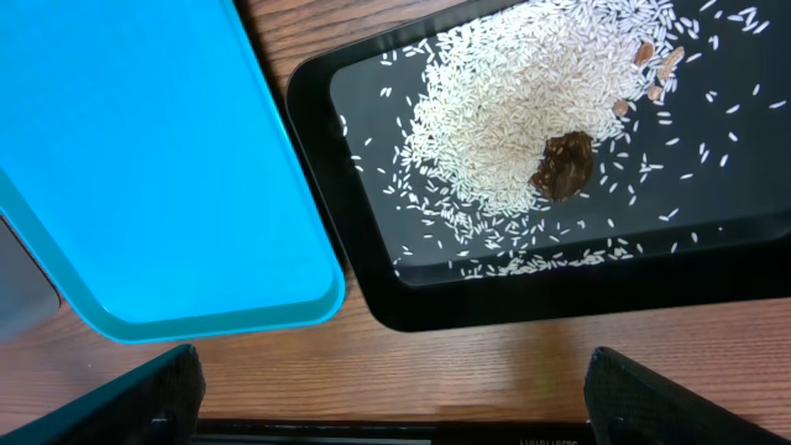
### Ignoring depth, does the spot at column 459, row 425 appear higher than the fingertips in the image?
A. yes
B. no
B. no

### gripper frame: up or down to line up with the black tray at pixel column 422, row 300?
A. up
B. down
B. down

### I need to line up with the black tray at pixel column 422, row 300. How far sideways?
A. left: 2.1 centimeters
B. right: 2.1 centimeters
B. right: 2.1 centimeters

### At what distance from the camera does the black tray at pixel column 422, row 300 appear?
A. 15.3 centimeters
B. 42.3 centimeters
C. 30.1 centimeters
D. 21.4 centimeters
C. 30.1 centimeters

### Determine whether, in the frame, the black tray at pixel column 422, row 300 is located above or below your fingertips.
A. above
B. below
A. above

